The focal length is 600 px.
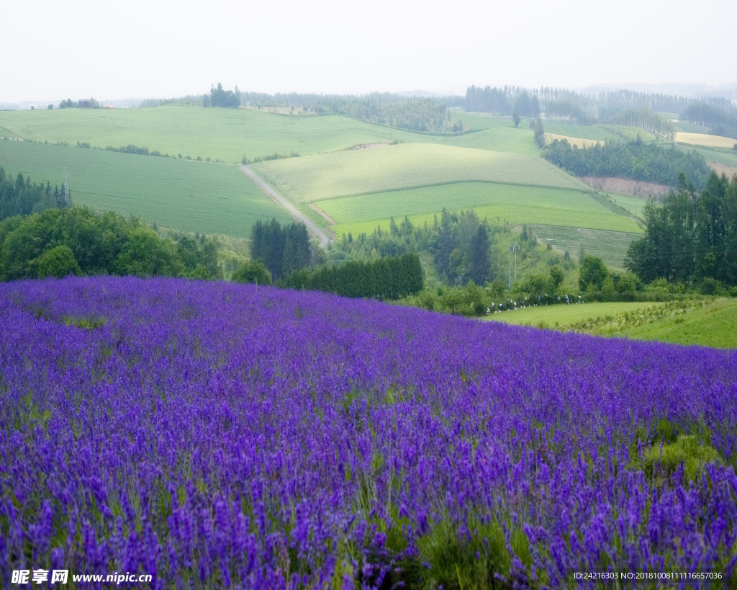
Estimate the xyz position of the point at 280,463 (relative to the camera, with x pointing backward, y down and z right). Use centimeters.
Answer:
(-204, 57, -30)

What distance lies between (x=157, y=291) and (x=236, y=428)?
6596 millimetres

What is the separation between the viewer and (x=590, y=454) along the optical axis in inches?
94.1

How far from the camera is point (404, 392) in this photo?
329 cm

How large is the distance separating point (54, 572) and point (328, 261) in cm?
6070

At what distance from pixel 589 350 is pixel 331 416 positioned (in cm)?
366

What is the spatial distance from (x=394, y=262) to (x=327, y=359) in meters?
41.2

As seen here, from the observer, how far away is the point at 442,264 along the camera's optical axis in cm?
7219

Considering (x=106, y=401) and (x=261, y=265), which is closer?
(x=106, y=401)

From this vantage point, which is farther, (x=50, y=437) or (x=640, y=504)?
(x=50, y=437)

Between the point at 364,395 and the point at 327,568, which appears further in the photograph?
the point at 364,395

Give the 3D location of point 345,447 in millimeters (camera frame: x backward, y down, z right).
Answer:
(-2314, 589, -88)

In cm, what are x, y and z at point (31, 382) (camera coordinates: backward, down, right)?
(-325, 47, -183)

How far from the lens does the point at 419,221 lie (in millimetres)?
75812

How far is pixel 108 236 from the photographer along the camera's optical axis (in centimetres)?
2509

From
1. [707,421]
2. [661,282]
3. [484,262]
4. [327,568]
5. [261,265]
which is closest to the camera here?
[327,568]

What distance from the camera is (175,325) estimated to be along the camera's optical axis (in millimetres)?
5352

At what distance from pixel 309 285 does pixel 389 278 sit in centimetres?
667

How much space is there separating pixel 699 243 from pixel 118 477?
5963cm

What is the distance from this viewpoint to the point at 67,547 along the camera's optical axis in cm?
162

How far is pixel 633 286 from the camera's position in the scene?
36.9 m

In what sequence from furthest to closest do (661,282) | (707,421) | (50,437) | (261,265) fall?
(661,282) → (261,265) → (707,421) → (50,437)

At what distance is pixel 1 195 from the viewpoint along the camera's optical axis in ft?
187
